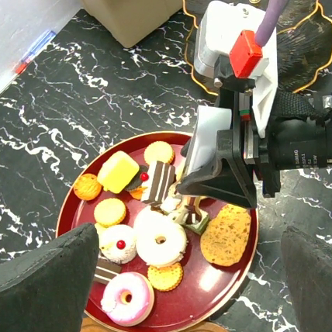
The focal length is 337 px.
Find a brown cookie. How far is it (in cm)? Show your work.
Position in the image: (225, 235)
Opposite edges: (207, 225), (246, 245)
Size in the image = √((246 - 207)² + (245 - 225)²) = 44 px
Actual size ≈ 5.9 cm
Depth = focal length × actual size / size in the image = 337 × 5.9 / 44 = 45.2 cm
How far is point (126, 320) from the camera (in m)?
0.429
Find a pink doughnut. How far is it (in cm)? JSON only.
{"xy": [126, 296], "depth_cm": 46.1}
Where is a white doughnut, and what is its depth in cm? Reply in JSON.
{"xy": [159, 240], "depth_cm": 46.8}
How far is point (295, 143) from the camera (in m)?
0.244
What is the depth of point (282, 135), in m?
0.245
